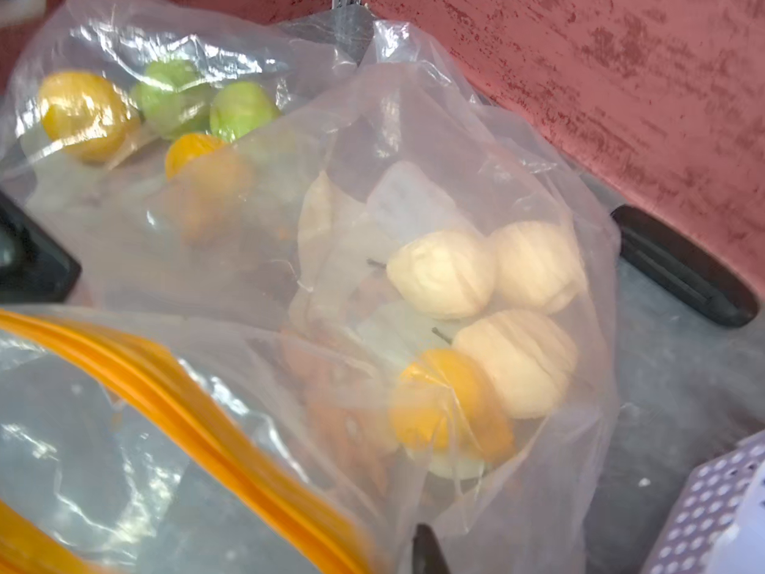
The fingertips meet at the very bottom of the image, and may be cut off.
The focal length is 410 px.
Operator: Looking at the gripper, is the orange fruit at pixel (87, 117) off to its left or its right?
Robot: That's left.
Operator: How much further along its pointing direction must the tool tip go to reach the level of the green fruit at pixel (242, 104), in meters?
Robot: The green fruit at pixel (242, 104): 0.350 m.
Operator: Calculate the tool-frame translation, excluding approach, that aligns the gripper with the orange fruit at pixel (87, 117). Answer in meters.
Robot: Move the gripper 0.262 m to the left and 0.075 m up.
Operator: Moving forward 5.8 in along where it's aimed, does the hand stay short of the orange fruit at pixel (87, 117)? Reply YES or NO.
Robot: YES
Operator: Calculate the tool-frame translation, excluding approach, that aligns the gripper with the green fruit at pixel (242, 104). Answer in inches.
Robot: The sideways and vertical offset from the gripper's axis to the green fruit at pixel (242, 104) is 5.3 in to the left and 3.3 in up.
